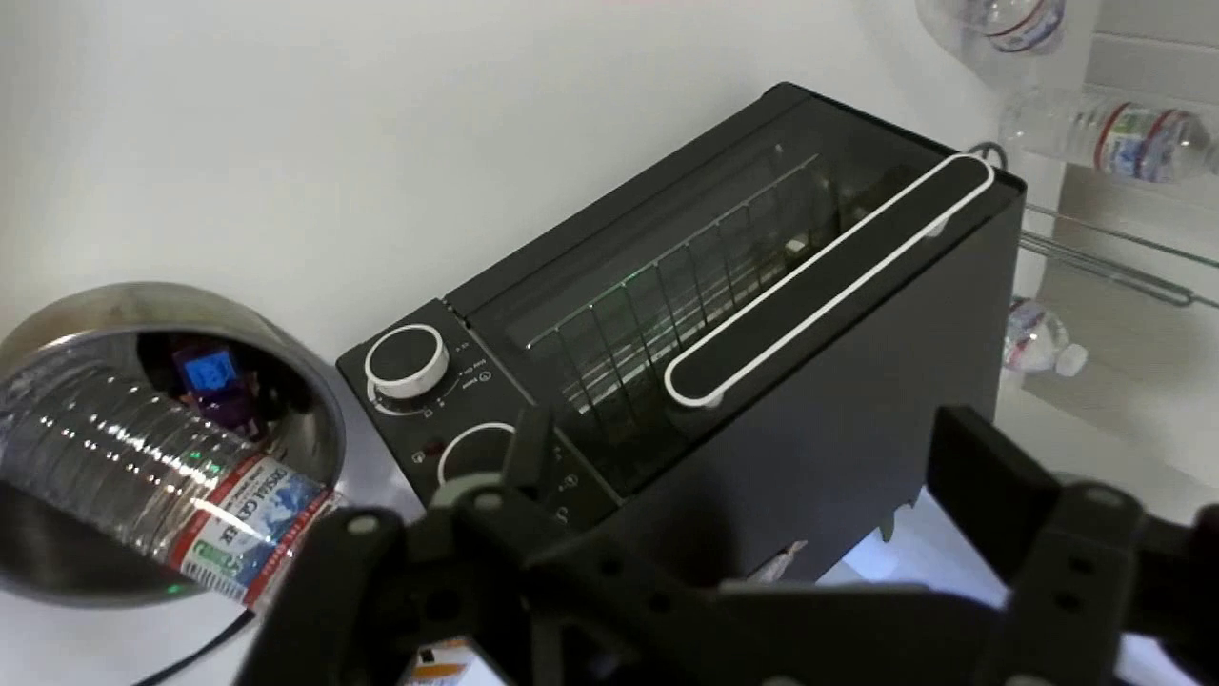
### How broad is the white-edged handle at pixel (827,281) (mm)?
Roughly 27 millimeters.

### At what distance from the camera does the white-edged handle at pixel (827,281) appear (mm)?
Roughly 344 millimeters from the viewpoint.

